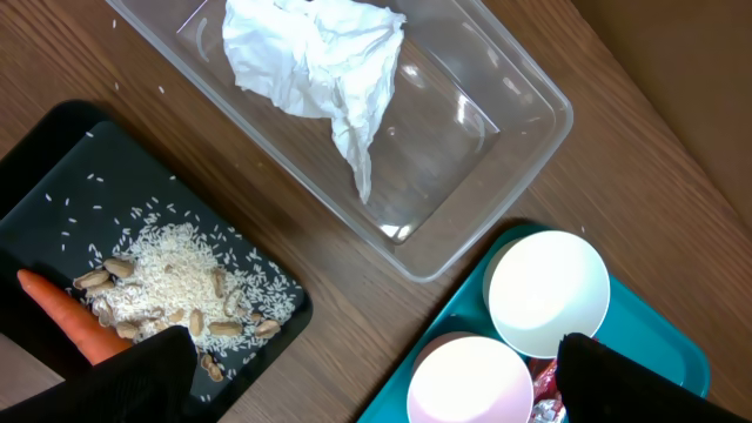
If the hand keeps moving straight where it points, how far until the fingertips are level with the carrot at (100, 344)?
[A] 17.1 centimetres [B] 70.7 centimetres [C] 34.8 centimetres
[A]
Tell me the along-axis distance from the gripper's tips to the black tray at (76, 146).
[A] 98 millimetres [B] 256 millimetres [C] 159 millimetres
[B]
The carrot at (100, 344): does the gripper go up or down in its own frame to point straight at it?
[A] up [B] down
[B]
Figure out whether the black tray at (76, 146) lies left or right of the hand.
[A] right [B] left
[B]
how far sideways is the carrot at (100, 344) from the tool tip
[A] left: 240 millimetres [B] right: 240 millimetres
[A]
